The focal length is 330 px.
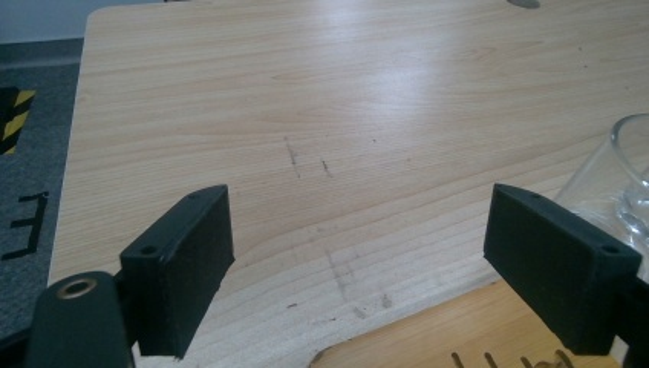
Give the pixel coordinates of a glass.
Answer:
[622, 180]

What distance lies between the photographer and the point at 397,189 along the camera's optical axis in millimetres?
230

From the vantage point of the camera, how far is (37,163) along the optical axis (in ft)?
3.31

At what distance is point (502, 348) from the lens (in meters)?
0.16

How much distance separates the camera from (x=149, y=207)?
8.16 inches

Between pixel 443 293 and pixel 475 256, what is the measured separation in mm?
35

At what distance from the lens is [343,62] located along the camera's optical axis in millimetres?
330

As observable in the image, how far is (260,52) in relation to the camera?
1.084 feet

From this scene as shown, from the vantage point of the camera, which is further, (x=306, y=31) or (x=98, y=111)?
(x=306, y=31)

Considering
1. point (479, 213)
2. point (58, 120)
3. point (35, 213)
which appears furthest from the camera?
point (58, 120)

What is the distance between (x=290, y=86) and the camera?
29.8 centimetres

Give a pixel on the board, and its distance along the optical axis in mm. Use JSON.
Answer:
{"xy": [427, 341], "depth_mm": 156}

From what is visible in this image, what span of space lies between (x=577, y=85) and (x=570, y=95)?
0.03 metres

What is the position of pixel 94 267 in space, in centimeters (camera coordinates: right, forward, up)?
(-12.6, 18.0, -4.6)

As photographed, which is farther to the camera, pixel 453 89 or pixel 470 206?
pixel 453 89

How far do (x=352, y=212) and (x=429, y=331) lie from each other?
0.08 metres

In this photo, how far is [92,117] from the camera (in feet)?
0.84

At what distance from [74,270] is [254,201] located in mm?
104

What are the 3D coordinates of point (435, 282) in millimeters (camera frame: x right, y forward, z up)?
(63, 189, -57)
